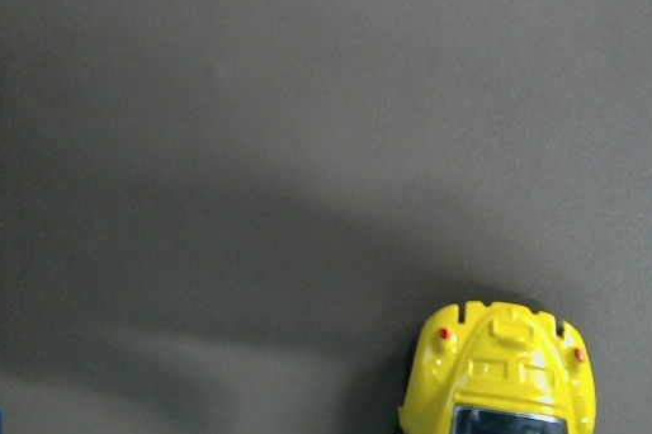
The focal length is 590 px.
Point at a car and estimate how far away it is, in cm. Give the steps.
Location: (499, 407)
Endpoints: (402, 402), (595, 402)
Apparent size = 595 - 402 = 193 px
Actual size ~ 4.7 cm
Distance = focal length * actual size / apparent size = 590 * 4.7 / 193 = 14.4 cm
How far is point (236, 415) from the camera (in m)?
0.167
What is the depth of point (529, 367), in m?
0.136
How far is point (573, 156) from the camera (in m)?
0.148
